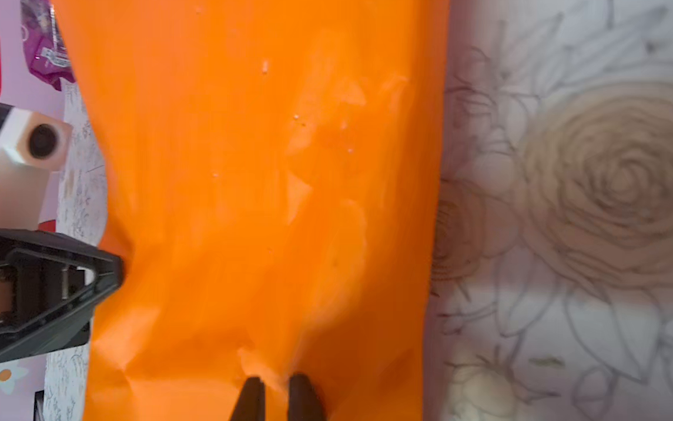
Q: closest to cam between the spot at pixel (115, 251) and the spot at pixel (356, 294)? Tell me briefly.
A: Going with the spot at pixel (356, 294).
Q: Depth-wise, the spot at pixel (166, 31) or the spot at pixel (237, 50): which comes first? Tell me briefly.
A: Should be the spot at pixel (237, 50).
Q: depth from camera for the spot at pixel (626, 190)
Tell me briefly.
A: I'd estimate 0.087 m.
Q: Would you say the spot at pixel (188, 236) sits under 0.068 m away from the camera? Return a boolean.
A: false
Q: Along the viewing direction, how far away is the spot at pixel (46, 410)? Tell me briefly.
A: Roughly 0.573 m.
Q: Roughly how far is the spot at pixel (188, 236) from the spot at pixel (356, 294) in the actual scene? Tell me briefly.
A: 0.077 m or so.
